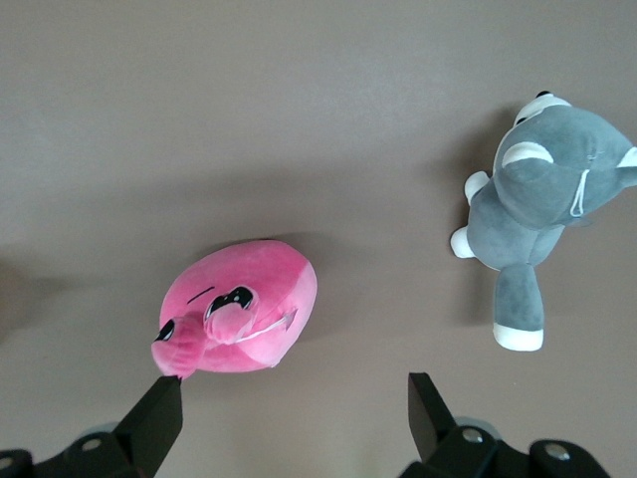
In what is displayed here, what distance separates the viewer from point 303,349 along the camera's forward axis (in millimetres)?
548

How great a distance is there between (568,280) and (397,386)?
0.924ft

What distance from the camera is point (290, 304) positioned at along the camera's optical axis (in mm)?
397

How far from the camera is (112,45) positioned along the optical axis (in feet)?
1.448

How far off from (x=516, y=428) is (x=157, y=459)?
2.045 feet

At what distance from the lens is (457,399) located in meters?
0.574

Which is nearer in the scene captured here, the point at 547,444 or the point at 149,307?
the point at 547,444

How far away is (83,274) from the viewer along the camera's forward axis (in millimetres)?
515

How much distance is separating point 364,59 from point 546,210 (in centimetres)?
26.0

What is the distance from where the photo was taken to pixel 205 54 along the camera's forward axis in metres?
0.445

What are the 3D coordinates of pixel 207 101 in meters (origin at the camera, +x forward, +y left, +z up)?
(0.458, 0.135, 0.167)

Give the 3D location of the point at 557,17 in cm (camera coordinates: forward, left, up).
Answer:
(43.7, -27.1, 25.6)

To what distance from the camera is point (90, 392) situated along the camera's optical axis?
0.564 m

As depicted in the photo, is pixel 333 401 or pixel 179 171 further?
pixel 333 401

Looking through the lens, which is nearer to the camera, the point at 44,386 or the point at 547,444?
the point at 547,444

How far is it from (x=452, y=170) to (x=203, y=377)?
44.9 centimetres

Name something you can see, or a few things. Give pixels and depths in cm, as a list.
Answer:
- gray plush dog (542,200): 35.5 cm
- pink toy (239,309): 33.0 cm

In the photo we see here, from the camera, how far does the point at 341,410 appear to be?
576 millimetres
